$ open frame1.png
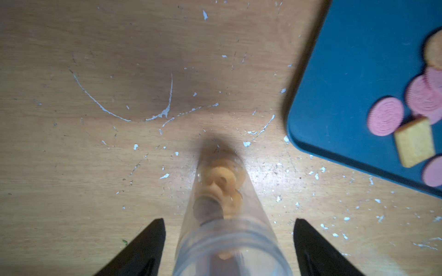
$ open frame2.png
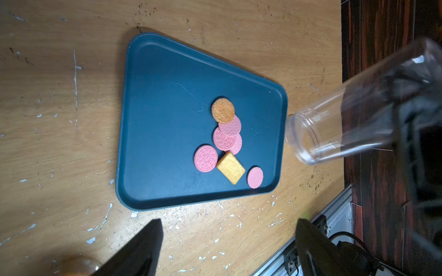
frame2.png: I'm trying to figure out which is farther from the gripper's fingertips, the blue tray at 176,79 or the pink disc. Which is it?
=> The blue tray.
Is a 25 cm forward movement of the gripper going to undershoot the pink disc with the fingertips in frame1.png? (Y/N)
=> N.
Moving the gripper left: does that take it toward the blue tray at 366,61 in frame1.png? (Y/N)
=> N.
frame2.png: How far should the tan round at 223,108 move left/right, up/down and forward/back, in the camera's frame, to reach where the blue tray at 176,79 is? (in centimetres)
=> Left 7.0 cm, up 3.3 cm, back 3.9 cm.
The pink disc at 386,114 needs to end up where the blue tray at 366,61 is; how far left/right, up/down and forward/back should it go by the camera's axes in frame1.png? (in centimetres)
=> Left 3.6 cm, up 5.2 cm, back 1.4 cm.
